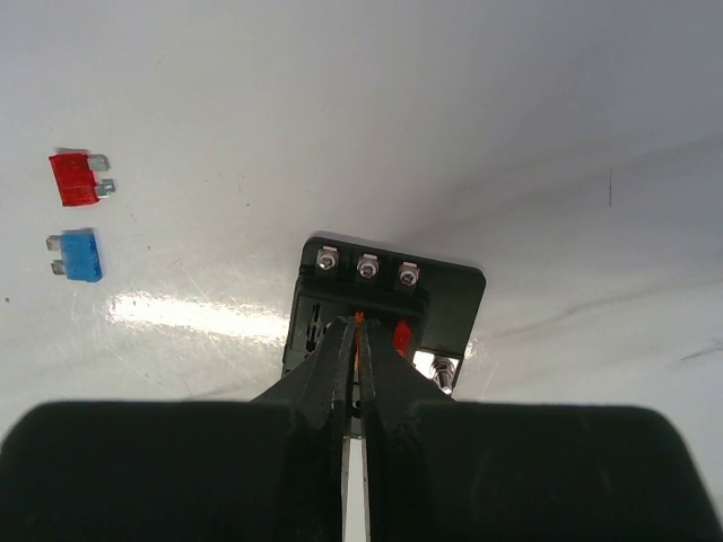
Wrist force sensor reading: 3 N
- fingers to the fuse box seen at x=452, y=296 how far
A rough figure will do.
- 5 centimetres
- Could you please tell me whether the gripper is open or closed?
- The gripper looks nearly closed, with its finger tips close together.
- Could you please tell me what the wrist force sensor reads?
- 3 N
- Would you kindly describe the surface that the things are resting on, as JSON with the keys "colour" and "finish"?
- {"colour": "white", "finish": "glossy"}
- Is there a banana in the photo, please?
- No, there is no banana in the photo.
